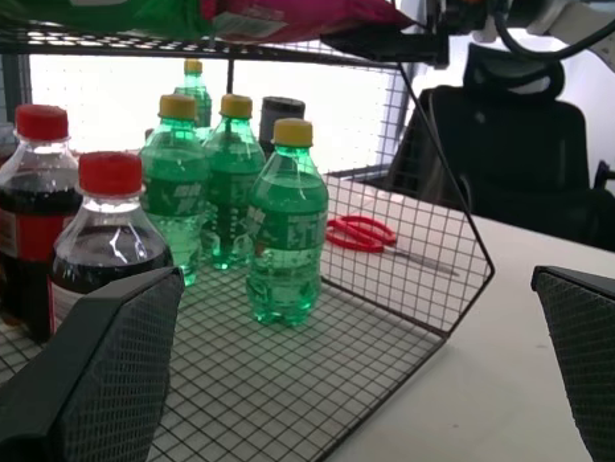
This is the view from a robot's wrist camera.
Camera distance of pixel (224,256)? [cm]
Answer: Approx. 49.3cm.
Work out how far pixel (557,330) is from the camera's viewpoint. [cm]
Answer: Approx. 9.5cm.
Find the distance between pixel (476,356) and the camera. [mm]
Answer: Approx. 420mm.
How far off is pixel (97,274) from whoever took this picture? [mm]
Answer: Approx. 250mm.
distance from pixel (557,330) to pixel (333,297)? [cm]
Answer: Approx. 39.2cm.
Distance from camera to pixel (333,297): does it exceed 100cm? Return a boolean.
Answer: False
